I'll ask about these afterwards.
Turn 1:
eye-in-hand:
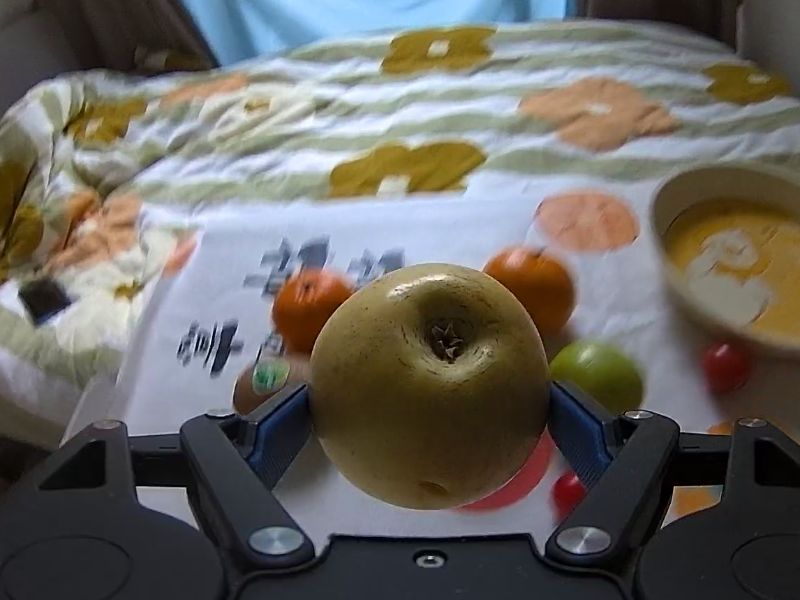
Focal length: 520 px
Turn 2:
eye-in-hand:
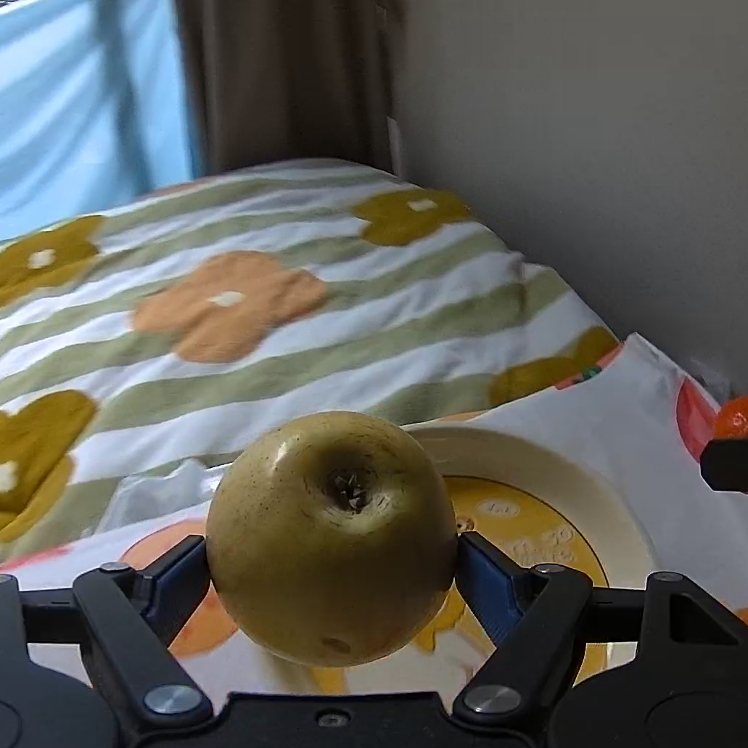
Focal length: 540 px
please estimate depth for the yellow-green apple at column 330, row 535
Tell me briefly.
11.4 centimetres from the camera.
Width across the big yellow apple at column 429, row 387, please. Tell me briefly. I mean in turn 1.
Somewhere near 6.0 centimetres.
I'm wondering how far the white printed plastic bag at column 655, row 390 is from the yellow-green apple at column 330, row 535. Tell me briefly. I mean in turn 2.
My estimate is 32.4 centimetres.
